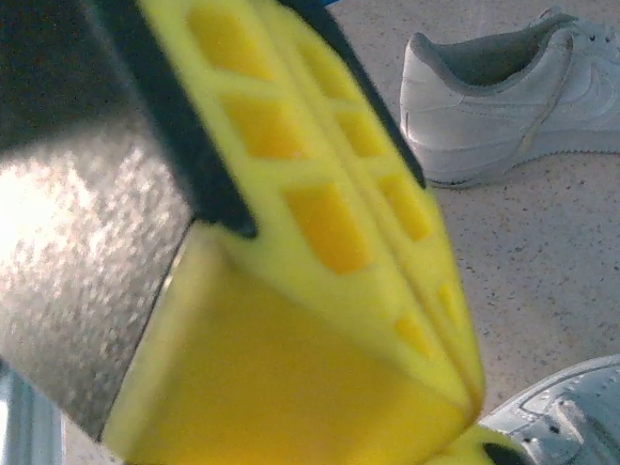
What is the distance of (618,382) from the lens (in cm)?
18.9

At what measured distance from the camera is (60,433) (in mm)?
295

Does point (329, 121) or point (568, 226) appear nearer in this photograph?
point (329, 121)

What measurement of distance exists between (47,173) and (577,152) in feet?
1.310

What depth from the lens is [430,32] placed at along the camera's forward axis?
0.500 metres

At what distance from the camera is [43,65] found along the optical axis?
40 mm

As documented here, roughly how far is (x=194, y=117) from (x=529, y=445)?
0.613 ft

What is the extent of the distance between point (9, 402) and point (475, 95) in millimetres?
411

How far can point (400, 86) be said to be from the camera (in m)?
0.450

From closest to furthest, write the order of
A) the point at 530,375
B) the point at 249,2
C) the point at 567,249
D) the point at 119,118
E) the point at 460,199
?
the point at 119,118 < the point at 249,2 < the point at 530,375 < the point at 567,249 < the point at 460,199

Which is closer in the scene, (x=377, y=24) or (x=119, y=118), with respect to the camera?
(x=119, y=118)

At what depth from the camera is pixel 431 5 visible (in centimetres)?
53.6

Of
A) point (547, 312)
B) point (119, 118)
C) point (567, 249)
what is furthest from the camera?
point (567, 249)

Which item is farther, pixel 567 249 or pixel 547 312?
pixel 567 249

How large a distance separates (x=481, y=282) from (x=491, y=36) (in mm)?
187

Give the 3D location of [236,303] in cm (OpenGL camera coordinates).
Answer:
(-0.6, -0.6, -3.6)

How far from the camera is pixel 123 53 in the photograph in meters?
0.036

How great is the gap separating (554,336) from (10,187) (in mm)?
296

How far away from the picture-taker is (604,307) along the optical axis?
0.266m

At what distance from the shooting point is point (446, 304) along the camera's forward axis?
0.057m

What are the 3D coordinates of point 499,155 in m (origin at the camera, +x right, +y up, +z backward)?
(0.151, 0.061, -0.330)

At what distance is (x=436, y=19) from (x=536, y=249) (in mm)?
347

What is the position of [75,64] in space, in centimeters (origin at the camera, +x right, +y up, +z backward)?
(-2.1, 1.5, -3.8)
